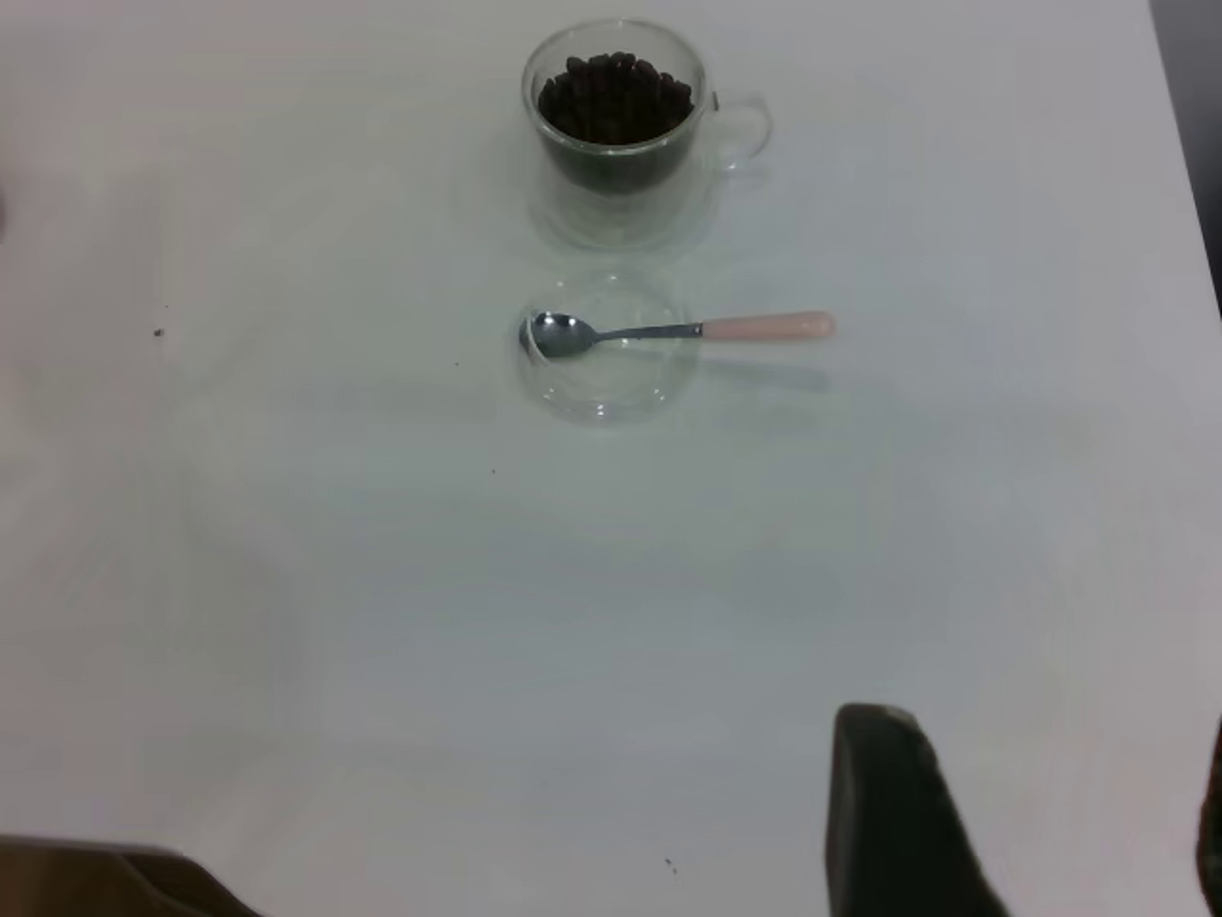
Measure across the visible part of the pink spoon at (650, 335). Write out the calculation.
Physical span ≈ 14.7 cm
Edges: (520, 335), (831, 335)
Span in the image = 831 - 520 = 311 px
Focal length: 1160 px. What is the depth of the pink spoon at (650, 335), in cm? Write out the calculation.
Distance = focal length × physical span / span in the image = 1160 × 14.7 / 311 = 54.8 cm
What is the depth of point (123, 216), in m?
0.60
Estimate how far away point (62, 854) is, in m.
0.45
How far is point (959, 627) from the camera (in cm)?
48.3
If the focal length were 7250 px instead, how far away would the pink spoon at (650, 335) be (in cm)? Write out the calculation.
Distance = focal length × physical span / span in the image = 7250 × 14.7 / 311 = 342.7 cm
